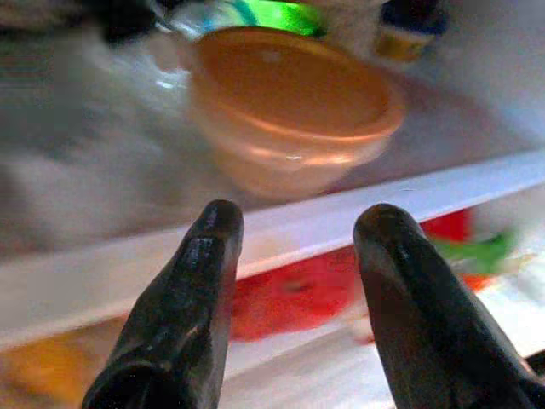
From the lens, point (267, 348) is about 36.3 cm away.
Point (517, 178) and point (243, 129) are 26.0 cm apart.
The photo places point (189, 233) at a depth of 8.2 cm.
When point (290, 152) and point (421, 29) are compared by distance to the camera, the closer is point (290, 152).
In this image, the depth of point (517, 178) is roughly 29.2 cm.
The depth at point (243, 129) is 15.2 cm.
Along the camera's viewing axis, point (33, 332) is 12.3 cm out.
